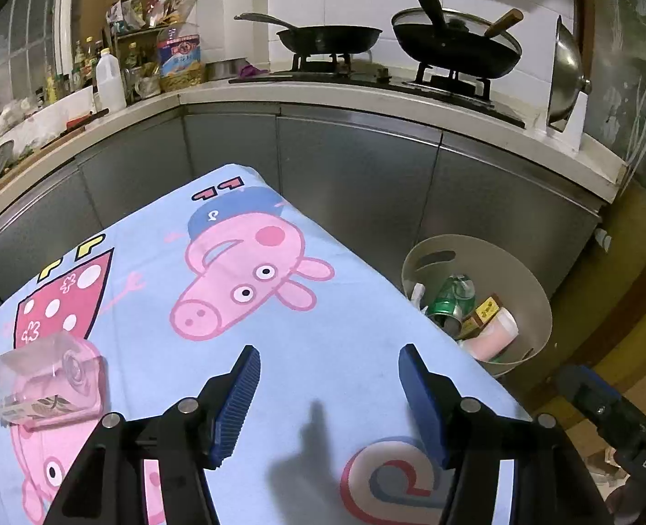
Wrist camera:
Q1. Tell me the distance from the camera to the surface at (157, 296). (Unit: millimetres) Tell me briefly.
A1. 252 mm.

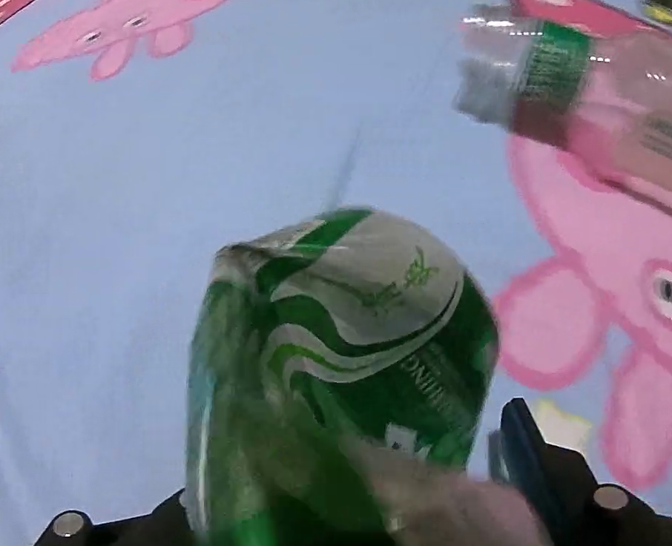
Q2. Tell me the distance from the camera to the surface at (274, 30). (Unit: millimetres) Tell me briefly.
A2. 235 mm.

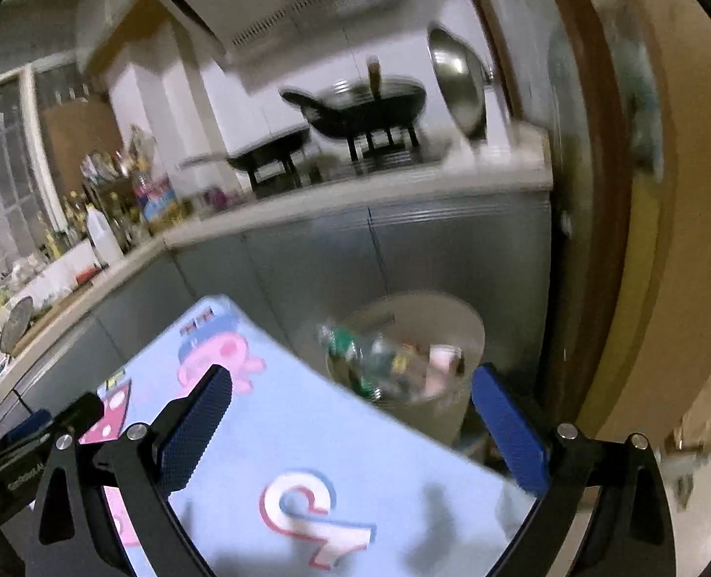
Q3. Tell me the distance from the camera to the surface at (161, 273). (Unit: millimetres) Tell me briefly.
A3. 894 mm.

